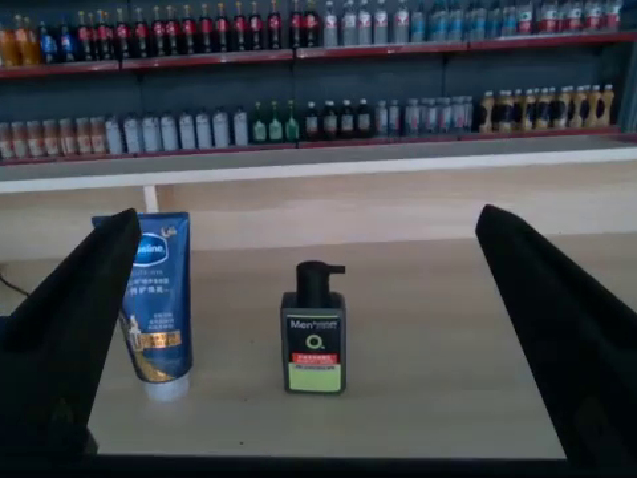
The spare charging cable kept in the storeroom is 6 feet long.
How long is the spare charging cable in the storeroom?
The spare charging cable is 6 feet long.
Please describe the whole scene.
A blue squeeze tube and a small dark pump bottle stand on a light-colored surface, with black gripper fingers at the left and right edges. Behind them, two long shelves hold rows of drink bottles in various colors.
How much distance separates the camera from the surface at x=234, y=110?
It's roughly 212.2cm from the lens.
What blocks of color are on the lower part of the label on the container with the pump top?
The lower part of the label has a red band with a light green block beneath it.
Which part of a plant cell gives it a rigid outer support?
The cell wall
